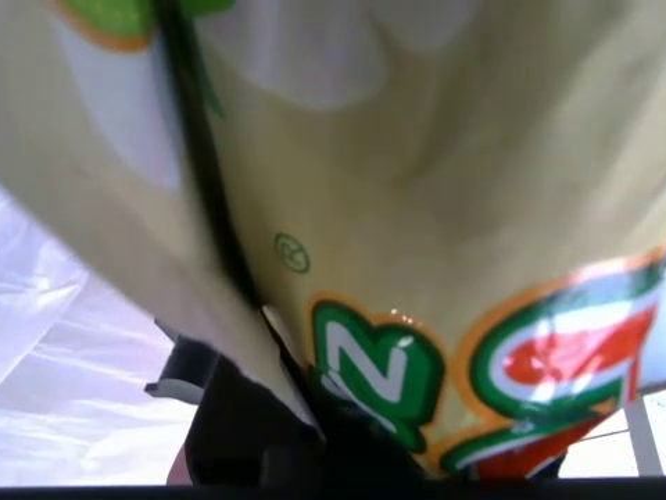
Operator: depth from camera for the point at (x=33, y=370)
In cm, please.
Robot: roughly 29.1cm
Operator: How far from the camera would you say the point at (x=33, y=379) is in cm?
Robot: roughly 28.7cm
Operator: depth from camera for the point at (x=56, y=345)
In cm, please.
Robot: roughly 31.2cm
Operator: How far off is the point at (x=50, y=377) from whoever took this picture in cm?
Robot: roughly 29.8cm
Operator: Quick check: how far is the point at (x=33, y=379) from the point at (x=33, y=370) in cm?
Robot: roughly 0.7cm
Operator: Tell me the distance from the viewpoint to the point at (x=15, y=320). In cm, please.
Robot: roughly 27.0cm
